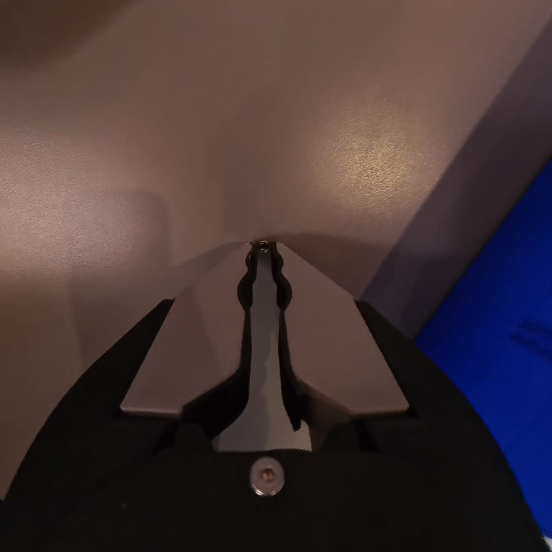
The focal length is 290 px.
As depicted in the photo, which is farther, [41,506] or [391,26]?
[391,26]

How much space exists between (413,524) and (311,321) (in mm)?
50

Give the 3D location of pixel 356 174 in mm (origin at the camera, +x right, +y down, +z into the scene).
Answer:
(40, -51, 149)

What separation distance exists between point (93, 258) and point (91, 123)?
0.214 feet

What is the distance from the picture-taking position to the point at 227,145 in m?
0.141

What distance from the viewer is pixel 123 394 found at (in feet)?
0.216

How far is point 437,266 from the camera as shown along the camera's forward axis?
0.164 metres

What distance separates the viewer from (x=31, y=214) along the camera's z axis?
5.60 inches

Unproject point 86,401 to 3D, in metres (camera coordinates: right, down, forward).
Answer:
(-0.042, 0.028, 0.064)

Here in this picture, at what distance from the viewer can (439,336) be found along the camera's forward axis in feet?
0.510

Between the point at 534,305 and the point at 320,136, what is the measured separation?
0.113m

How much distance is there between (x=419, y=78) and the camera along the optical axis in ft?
0.457

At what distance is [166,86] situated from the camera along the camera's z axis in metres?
0.133

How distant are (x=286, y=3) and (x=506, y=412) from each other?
0.183 meters

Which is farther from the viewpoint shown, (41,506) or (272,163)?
(272,163)

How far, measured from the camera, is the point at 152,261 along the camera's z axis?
0.153 metres

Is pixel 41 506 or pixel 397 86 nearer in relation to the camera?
pixel 41 506

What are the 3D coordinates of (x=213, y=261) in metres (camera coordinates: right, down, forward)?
(-0.034, -0.008, 0.155)

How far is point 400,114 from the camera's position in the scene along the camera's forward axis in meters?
0.143

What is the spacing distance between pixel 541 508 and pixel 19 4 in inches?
10.11

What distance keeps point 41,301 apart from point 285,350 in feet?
0.491
